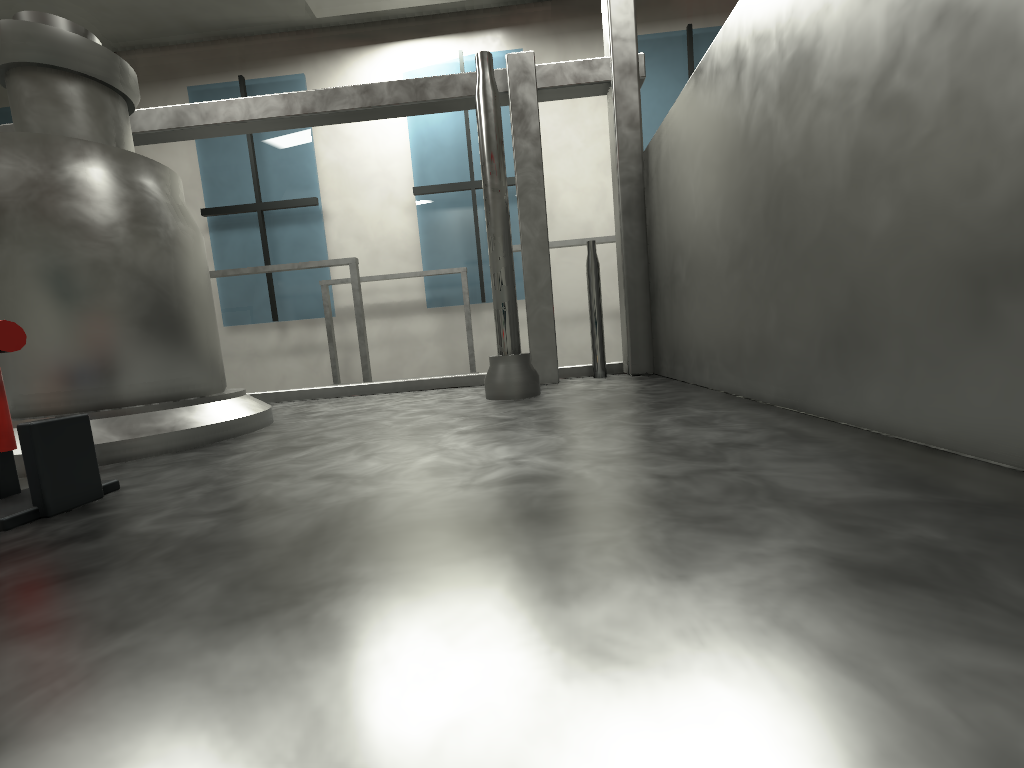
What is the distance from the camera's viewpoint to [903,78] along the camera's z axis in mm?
347

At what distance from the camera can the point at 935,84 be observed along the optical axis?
32.2cm

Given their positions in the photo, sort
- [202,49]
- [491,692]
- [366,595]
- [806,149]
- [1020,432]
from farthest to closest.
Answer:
[202,49], [806,149], [1020,432], [366,595], [491,692]

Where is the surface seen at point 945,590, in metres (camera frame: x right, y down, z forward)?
(0.180, 0.086, 0.177)

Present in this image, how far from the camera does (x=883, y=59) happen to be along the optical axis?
36.4cm

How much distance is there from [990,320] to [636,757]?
1.242ft

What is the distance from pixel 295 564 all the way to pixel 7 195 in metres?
0.733

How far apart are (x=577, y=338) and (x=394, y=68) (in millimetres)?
2990

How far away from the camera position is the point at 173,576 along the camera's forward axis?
0.246m

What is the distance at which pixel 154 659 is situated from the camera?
177 mm

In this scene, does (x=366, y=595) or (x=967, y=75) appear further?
(x=967, y=75)

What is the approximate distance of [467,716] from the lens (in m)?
0.137

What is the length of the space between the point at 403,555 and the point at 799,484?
0.897 feet

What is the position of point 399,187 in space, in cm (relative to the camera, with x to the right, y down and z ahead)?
(-105.7, -184.6, 400.3)

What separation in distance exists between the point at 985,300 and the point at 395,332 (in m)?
4.139

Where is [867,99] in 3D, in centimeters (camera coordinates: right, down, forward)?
(32.0, -25.6, 38.3)

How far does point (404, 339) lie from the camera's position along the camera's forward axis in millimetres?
4149

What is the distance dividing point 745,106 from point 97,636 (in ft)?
2.640

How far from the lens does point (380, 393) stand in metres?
1.214

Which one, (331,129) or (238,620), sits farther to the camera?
(331,129)

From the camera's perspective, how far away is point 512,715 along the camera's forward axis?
0.135 m

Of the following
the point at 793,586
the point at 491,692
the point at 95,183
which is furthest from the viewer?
the point at 95,183

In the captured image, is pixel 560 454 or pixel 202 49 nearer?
pixel 560 454
